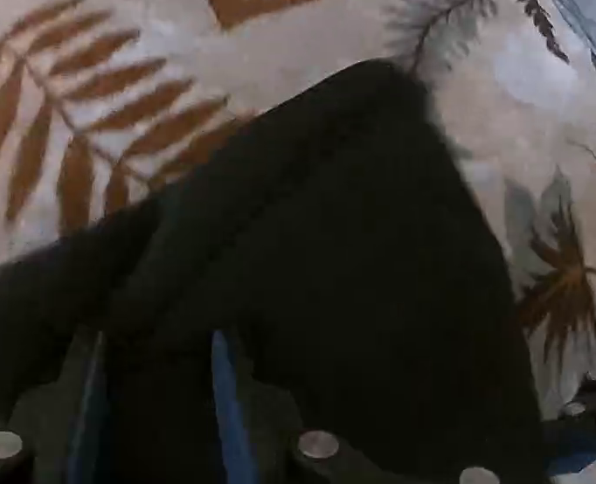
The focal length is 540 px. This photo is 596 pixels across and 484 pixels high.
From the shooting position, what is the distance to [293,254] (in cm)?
13.7

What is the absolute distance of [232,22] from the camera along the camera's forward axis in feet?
0.826

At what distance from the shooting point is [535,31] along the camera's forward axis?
1.353 ft

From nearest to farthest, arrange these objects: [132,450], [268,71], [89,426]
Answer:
[89,426] < [132,450] < [268,71]

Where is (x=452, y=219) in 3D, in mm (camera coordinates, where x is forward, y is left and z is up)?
(165, -49, 6)

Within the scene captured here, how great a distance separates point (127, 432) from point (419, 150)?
0.118 metres

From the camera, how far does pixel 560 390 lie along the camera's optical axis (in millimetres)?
243

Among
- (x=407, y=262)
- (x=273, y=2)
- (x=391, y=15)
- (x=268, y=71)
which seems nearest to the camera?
(x=407, y=262)

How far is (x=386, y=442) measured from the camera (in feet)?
0.436

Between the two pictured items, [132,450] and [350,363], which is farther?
[350,363]

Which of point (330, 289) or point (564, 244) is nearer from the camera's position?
point (330, 289)

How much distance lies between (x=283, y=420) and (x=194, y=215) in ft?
0.192

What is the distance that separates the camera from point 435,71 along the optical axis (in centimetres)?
31.2

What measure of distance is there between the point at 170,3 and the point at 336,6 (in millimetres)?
106

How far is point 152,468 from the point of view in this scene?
0.106m

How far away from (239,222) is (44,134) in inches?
3.90

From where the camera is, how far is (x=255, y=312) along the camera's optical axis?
0.421 ft

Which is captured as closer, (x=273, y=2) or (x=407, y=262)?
(x=407, y=262)

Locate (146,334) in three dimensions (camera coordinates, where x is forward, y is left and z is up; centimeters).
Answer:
(11.7, 3.4, -2.1)

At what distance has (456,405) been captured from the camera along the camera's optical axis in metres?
0.146

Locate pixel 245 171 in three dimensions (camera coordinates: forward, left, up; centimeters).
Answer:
(13.7, 1.3, 1.8)

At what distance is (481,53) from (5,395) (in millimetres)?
351

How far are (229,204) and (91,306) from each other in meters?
0.042
